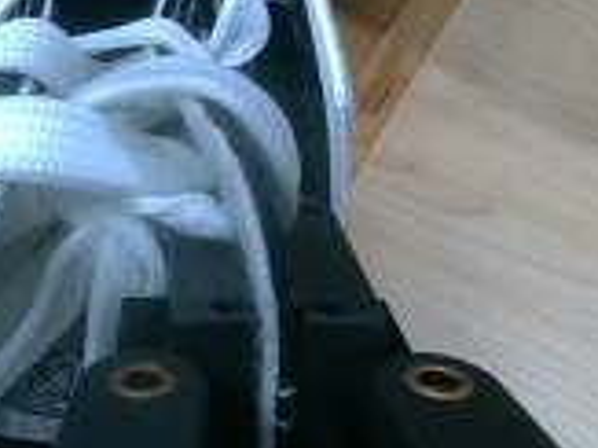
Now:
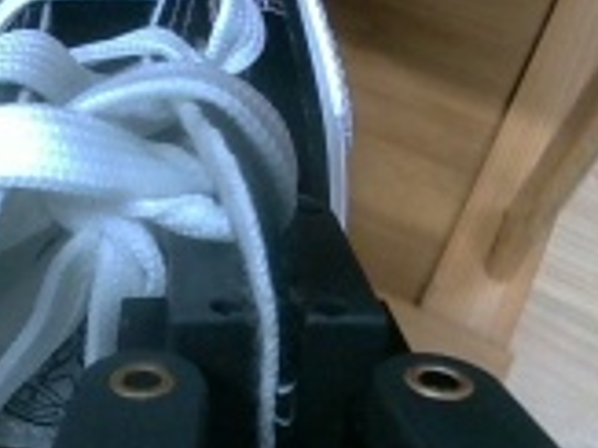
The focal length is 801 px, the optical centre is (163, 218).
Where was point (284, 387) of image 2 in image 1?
moved
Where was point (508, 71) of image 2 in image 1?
out of view
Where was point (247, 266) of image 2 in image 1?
moved
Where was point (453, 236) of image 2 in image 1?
out of view
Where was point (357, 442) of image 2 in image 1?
on the gripper
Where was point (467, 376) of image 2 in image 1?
on the gripper
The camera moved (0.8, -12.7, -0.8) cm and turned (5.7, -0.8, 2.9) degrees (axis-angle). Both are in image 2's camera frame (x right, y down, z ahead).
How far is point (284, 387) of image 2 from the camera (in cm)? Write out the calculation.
Same point in image 1: it moved, so can't triangulate
Depth ~ 8.1 cm
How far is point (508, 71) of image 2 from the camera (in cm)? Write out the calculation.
Same point in image 1: out of view, so can't triangulate
Depth ~ 21.6 cm
